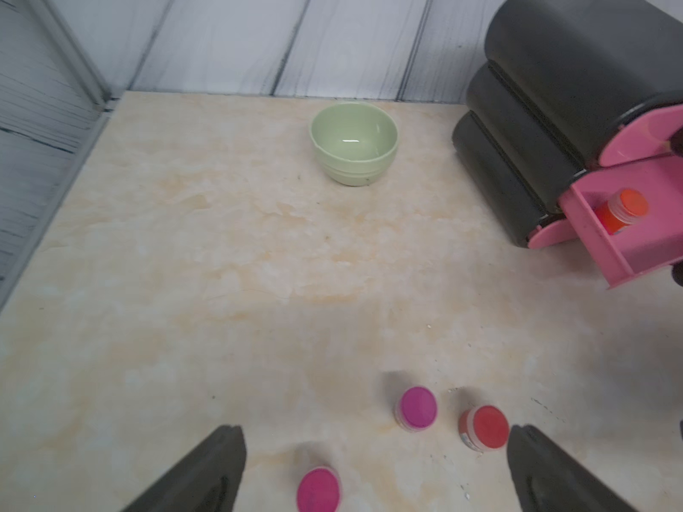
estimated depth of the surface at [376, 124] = 38.6 cm
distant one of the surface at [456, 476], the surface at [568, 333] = the surface at [568, 333]
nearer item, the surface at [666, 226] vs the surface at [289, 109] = the surface at [666, 226]
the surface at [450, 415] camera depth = 25.0 cm
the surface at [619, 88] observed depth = 22.1 cm
